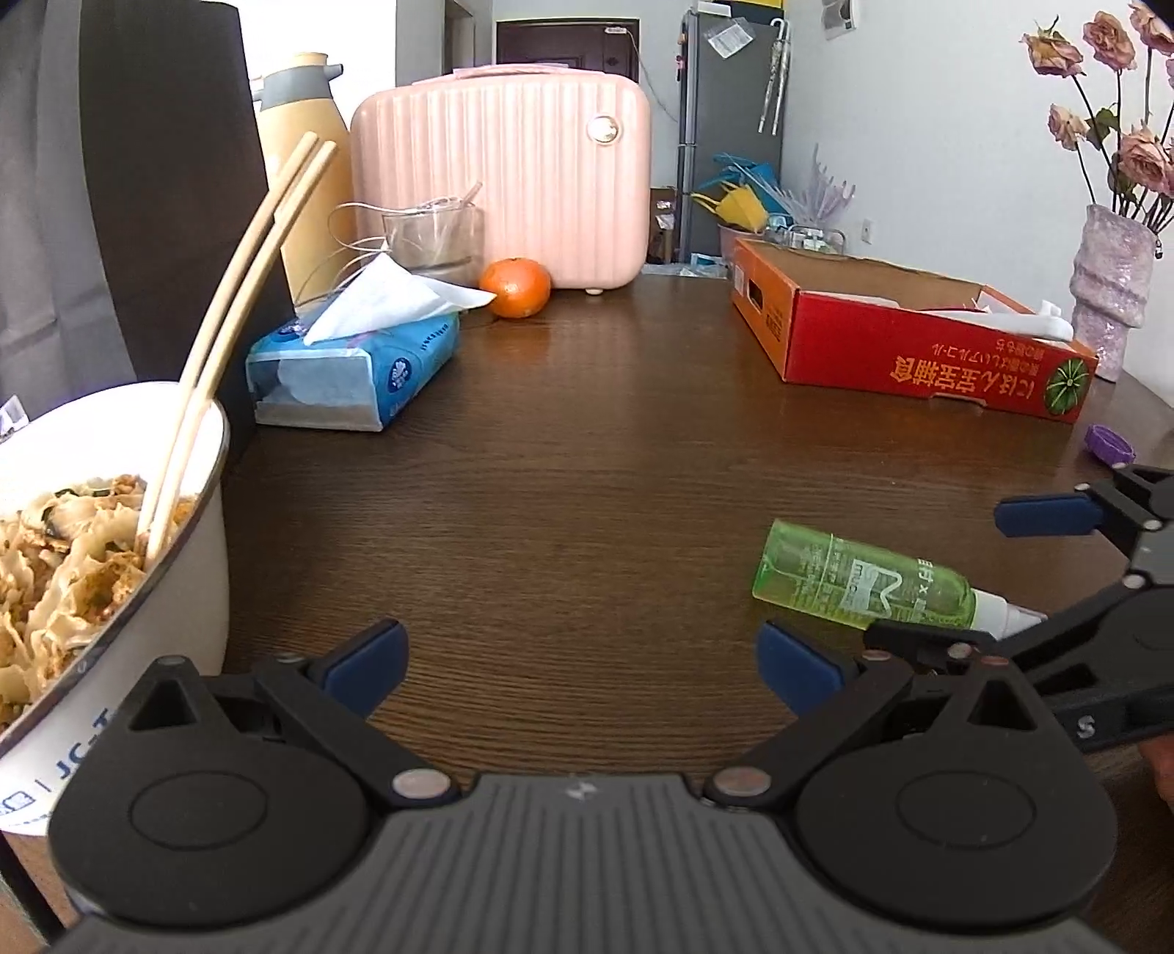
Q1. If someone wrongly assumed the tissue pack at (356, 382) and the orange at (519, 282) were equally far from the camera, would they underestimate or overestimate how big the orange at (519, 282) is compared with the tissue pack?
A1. Underestimate.

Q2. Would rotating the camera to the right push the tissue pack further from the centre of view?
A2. Yes.

